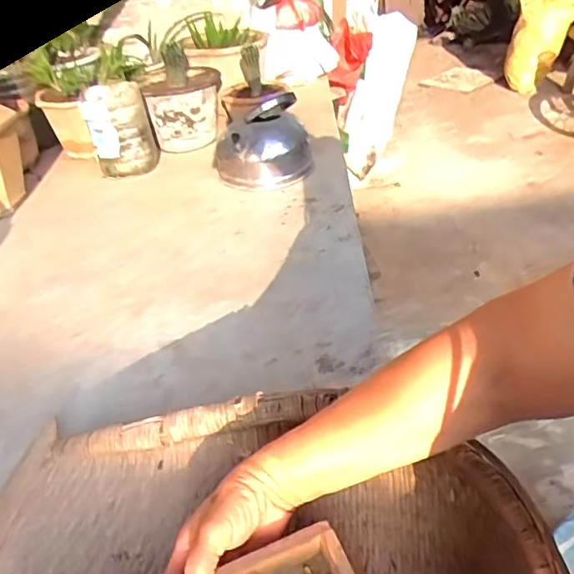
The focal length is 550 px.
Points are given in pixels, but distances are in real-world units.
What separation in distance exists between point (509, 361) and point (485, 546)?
0.215 meters

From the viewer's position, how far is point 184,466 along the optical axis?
1.854 feet

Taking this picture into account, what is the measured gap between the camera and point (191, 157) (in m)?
1.350

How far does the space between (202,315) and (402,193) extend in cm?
191.0

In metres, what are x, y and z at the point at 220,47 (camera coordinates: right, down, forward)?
(-0.172, -0.623, 1.435)

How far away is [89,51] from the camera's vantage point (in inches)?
61.57

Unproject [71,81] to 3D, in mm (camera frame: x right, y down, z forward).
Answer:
(-502, -478, 1285)

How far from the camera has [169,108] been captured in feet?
4.378

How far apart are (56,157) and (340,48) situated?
1310 mm

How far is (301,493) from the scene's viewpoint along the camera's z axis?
44.6 centimetres

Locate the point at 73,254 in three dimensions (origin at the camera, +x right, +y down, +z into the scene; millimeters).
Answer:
(-389, -59, 1008)

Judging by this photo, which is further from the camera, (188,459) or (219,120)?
(219,120)

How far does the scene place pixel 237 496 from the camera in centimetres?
43.0

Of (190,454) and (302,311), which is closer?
(190,454)

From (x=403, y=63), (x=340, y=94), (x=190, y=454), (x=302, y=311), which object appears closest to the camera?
(x=190, y=454)

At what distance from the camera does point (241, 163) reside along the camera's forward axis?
46.47 inches

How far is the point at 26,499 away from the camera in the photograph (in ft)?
1.939

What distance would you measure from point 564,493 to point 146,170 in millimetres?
1259

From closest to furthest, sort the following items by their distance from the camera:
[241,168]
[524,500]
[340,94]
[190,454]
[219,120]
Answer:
[524,500], [190,454], [241,168], [219,120], [340,94]

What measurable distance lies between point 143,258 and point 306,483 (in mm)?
661

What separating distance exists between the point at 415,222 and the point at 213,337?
1.865 m

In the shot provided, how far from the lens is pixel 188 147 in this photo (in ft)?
4.544

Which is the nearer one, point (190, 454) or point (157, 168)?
point (190, 454)
